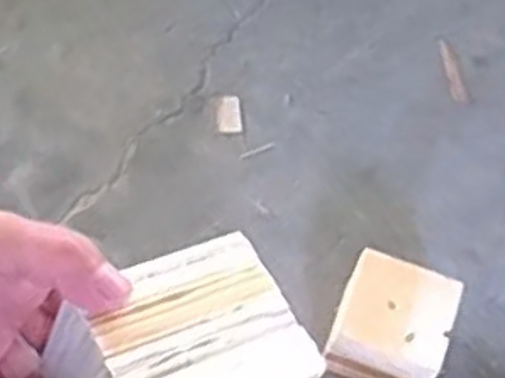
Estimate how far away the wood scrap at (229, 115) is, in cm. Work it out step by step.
Endpoints: (229, 95), (229, 135)
Physical size ≈ 4.3 cm
Size in pixels = 135 - 95 = 40 px
Focal length ≈ 960 px
Depth = focal length × physical size / size in pixels = 960 × 4.3 / 40 = 103.2 cm
